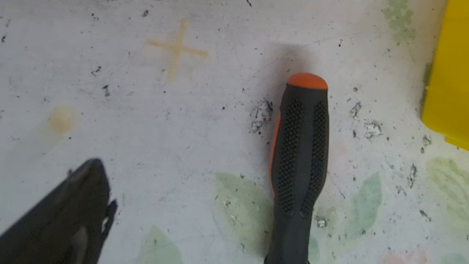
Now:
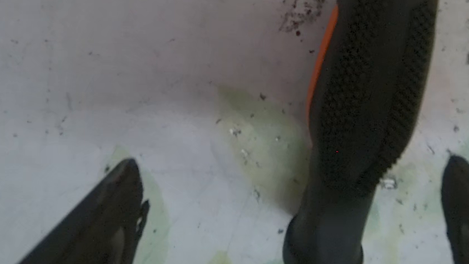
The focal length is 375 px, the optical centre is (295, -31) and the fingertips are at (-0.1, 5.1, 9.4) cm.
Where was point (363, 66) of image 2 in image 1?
[296, 140]
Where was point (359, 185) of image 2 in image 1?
[302, 211]
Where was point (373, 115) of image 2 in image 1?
[304, 164]
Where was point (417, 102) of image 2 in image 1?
[325, 157]
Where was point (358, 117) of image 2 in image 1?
[297, 169]
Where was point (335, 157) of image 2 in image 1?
[286, 195]
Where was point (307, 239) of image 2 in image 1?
[276, 256]
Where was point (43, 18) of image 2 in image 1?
[110, 145]
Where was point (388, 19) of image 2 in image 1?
[304, 113]
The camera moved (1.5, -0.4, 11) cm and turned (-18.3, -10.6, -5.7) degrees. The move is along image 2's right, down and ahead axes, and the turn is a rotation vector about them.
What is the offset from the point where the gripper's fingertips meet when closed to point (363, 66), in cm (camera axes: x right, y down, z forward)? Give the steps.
Same point in image 1: (296, 140)
Lens distortion: small, but non-square pixels can throw off triangulation
Depth: about 9.5 cm
Right of the camera: about 1.7 cm
Down from the camera: about 2.3 cm
Offset = (right, down, depth) - fingertips = (1.7, 2.3, 9.5) - (-0.1, 5.1, 9.4) = (1.8, -2.8, 0.1) cm
Between the fingers? no
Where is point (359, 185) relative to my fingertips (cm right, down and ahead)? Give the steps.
Same point in image 1: (302, 211)
Lens distortion: small, but non-square pixels can throw off triangulation
Depth: about 10.2 cm
Right of the camera: about 1.7 cm
Down from the camera: about 5.5 cm
Offset = (right, down, depth) - fingertips = (1.7, 5.5, 10.2) - (-0.1, 5.1, 9.4) = (1.8, 0.4, 0.8) cm
Between the fingers? maybe
